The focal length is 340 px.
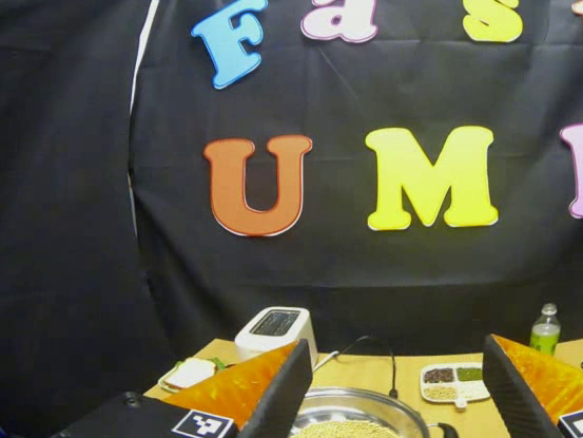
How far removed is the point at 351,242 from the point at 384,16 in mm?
748

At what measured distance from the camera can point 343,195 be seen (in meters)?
0.89

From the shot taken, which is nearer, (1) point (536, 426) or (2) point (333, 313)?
(1) point (536, 426)

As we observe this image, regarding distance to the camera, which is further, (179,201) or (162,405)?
(179,201)

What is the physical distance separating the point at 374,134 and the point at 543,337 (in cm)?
69.5

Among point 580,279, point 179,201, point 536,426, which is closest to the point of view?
point 536,426

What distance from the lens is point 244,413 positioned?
9.3cm

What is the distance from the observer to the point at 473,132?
76.0cm

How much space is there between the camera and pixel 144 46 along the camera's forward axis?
1.04 meters

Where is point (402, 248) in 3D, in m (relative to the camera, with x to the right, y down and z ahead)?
(0.290, 0.092, 0.856)

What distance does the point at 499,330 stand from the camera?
0.78 metres

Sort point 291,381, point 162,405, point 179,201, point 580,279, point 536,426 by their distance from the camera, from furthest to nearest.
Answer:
point 179,201 → point 580,279 → point 291,381 → point 162,405 → point 536,426

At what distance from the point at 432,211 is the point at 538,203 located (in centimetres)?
30.0

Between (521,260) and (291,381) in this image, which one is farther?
(521,260)

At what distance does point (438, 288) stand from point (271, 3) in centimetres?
111.7

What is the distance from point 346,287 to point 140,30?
1214mm

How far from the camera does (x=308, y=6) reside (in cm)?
85.6

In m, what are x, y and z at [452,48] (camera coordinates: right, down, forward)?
(0.413, -0.545, 0.744)

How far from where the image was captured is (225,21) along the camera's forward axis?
94.2cm

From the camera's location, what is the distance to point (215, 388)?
0.11 meters

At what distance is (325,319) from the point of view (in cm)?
93.7

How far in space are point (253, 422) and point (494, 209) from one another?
0.88m

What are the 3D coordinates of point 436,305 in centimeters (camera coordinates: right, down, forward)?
(38.5, 28.0, 84.0)
